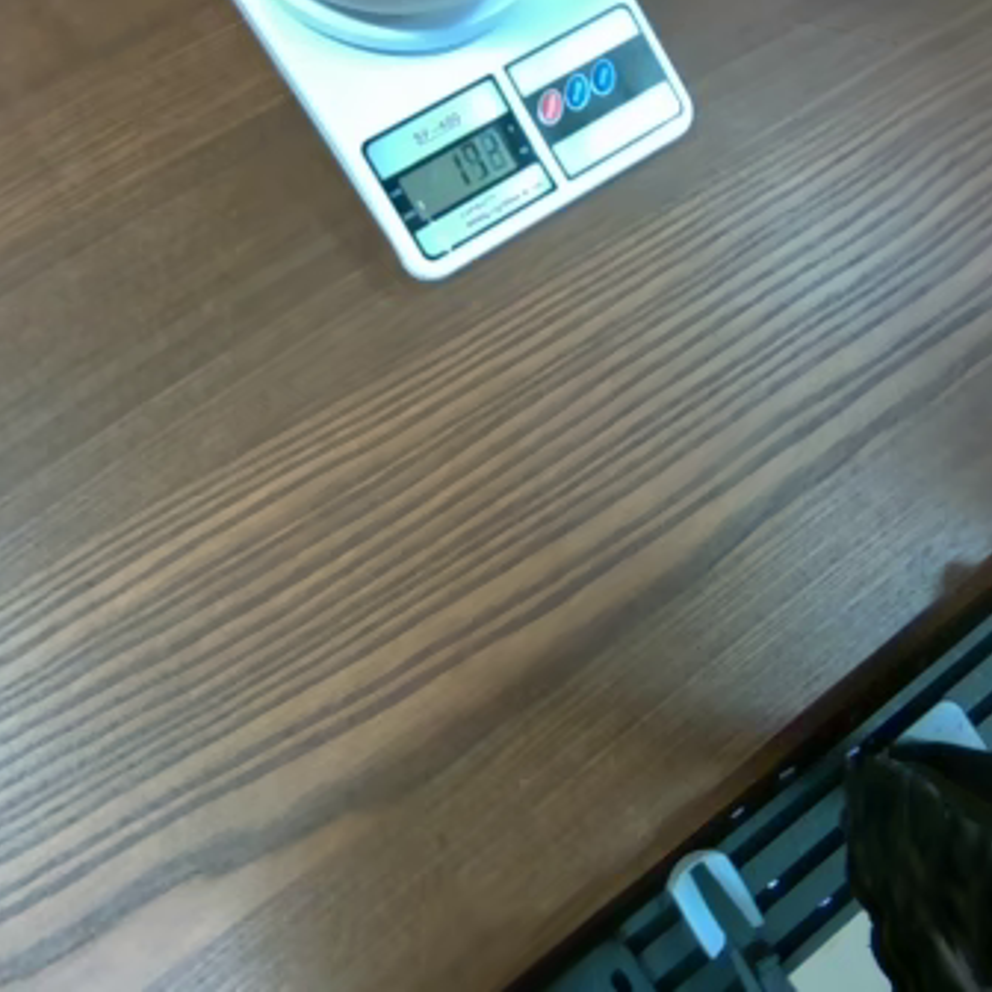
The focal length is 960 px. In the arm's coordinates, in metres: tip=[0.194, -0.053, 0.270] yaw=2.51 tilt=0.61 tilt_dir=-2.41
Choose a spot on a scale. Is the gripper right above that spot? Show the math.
Scale: pixel (488, 107)
Where the gripper would land: (315, 648)
Gap right in the image ~ 0.064 m
Gap up in the image ~ 0.221 m
Image right, in the arm's axes = (cos(yaw), sin(yaw)) = (cos(2.51), sin(2.51)) = (-0.807, 0.590)
Image up, in the arm's axes = (-sin(yaw), cos(yaw)) = (-0.590, -0.807)
Move = gap right * image right + gap up * image up = 0.064 * (-0.807, 0.590) + 0.221 * (-0.590, -0.807) = (-0.182, -0.141) m
Target = tip + move = (0.194, -0.053) + (-0.182, -0.141) = (0.012, -0.194) m
Length of the move = sqrt((-0.182)**2 + (-0.141)**2) = 0.230 m
Lined up (within 0.02 m)? 0.230 >= 0.02, so no
